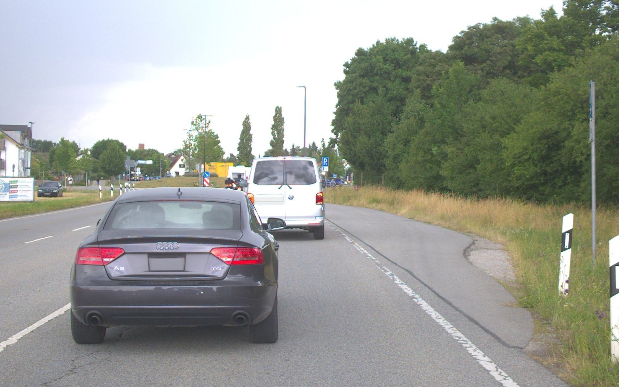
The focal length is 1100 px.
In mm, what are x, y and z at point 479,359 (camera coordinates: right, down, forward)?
(1430, 1399, 9168)

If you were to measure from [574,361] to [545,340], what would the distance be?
1.23 metres

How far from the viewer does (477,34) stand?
260ft

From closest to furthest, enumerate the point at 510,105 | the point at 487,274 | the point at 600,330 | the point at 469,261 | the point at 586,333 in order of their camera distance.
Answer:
1. the point at 600,330
2. the point at 586,333
3. the point at 487,274
4. the point at 469,261
5. the point at 510,105

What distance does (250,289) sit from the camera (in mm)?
8880

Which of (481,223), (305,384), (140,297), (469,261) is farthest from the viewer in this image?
(481,223)

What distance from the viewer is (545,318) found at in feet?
39.1

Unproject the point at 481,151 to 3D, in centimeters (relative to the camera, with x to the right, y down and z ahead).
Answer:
(875, -190, 5552)

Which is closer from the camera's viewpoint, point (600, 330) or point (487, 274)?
point (600, 330)

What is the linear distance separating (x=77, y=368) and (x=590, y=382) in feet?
12.8

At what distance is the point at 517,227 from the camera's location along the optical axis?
1280 inches

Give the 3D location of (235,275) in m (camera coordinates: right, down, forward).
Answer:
(-0.58, 0.69, 8.91)

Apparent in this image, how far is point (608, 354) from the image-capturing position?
880cm

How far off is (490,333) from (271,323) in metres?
2.54

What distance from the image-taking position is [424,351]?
31.4 ft

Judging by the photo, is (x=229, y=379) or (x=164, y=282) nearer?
(x=229, y=379)

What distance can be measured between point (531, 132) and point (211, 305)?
3755 centimetres

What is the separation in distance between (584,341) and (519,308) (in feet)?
9.88

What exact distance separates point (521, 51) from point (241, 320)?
71.5 meters

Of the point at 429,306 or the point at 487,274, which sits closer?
the point at 429,306

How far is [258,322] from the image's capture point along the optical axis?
29.2 feet

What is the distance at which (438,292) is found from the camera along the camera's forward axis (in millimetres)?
14536

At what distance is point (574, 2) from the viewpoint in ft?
203
